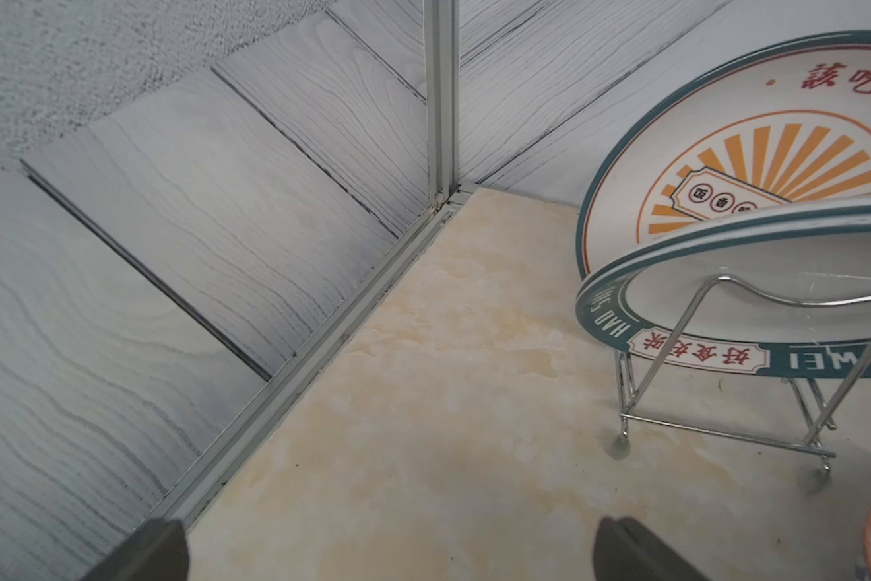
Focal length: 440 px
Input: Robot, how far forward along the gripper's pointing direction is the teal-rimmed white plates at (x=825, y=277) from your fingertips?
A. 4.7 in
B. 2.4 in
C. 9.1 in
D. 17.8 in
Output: A.
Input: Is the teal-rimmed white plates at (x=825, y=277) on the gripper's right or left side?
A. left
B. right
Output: B.
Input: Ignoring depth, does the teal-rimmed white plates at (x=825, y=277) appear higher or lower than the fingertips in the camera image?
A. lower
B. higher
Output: B.
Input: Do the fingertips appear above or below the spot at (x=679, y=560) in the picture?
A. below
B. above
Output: B.
